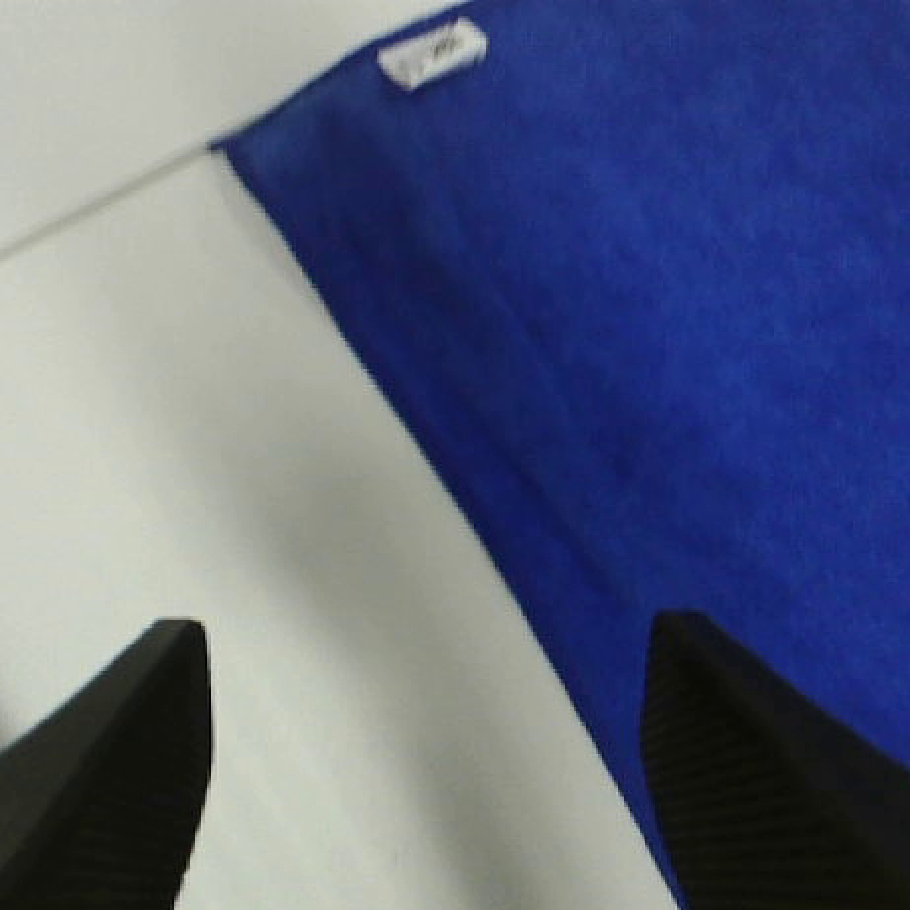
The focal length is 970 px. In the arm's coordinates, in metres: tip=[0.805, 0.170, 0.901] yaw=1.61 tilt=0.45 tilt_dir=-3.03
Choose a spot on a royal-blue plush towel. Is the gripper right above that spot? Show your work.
Royal-blue plush towel: pixel (691, 275)
Going straight down, the gripper lands at: (429, 585)
Error right in the picture ≈ 0.079 m
Error up in the picture ≈ 0.097 m
Picture right, in the arm's axes = (cos(yaw), sin(yaw)) = (cos(1.61), sin(1.61)) = (-0.039, 0.999)
Picture up, in the arm's axes = (-sin(yaw), cos(yaw)) = (-0.999, -0.039)
Move = error right · picture right + error up · picture up = 0.079 · (-0.039, 0.999) + 0.097 · (-0.999, -0.039) = (-0.100, 0.075) m
Goal = tip + move = (0.805, 0.170) + (-0.100, 0.075) = (0.705, 0.245) m
Distance to move = √((-0.100)² + 0.075²) = 0.125 m
Lined up (within 0.02 m)? 0.125 ≥ 0.02, so no
